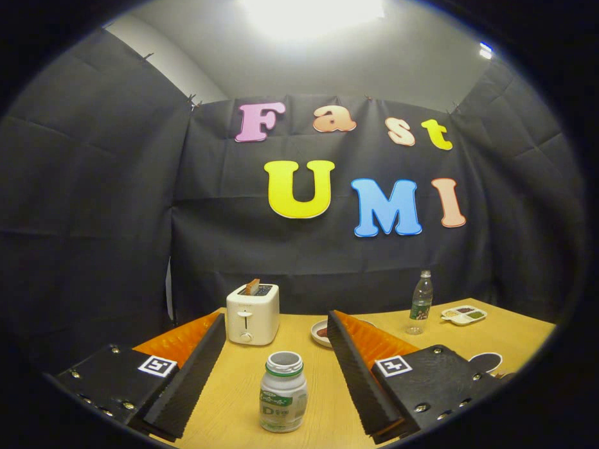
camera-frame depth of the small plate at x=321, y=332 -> Around 546 mm.
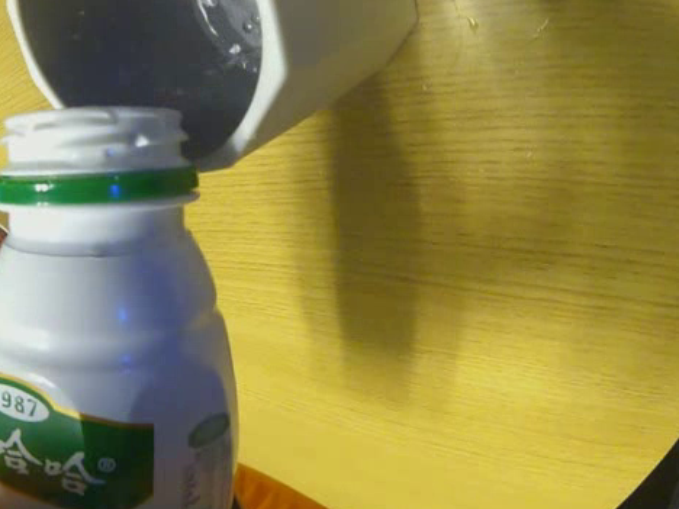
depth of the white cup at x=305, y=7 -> Around 59 mm.
